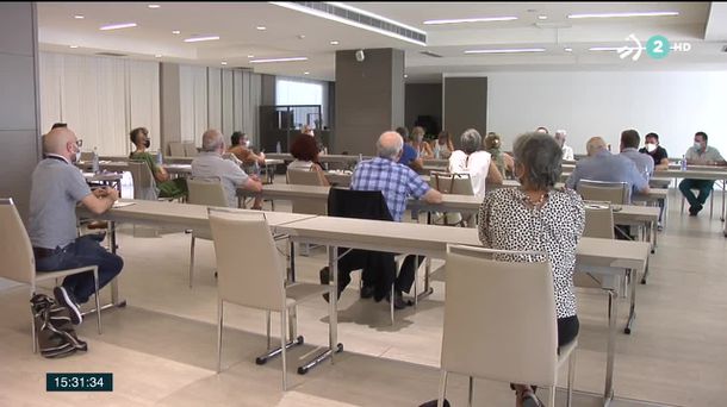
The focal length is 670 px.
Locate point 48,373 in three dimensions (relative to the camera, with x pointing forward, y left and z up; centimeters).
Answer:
(313, 148, -80)

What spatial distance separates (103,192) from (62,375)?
43.3 inches

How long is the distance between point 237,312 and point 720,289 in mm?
3471

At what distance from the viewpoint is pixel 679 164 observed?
27.2 ft

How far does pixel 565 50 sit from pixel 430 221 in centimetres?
533

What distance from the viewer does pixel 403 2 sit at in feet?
3.27

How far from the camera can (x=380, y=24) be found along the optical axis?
46.0 inches

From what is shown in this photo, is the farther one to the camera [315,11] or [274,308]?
[274,308]

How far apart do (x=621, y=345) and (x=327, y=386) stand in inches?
66.3

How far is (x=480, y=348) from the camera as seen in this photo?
7.41 ft

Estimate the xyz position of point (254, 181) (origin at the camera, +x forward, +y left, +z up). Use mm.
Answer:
(4922, 803, 162)

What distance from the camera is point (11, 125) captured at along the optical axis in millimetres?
4328

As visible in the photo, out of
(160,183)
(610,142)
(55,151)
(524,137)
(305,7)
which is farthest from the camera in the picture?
(610,142)

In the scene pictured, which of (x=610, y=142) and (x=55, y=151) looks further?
(x=610, y=142)

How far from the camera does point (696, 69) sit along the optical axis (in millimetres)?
12266

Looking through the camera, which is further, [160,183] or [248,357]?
[160,183]

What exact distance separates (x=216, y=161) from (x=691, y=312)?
3.41 m

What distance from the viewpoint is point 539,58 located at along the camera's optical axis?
37.8 feet

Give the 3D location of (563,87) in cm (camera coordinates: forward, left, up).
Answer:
(1338, -399, 233)

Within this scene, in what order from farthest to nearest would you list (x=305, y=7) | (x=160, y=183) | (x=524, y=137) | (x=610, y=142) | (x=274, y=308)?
(x=610, y=142) > (x=160, y=183) > (x=274, y=308) > (x=524, y=137) > (x=305, y=7)

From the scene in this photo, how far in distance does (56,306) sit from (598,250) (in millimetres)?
2634

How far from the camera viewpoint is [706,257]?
6.04m

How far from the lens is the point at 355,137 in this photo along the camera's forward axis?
10.5 metres
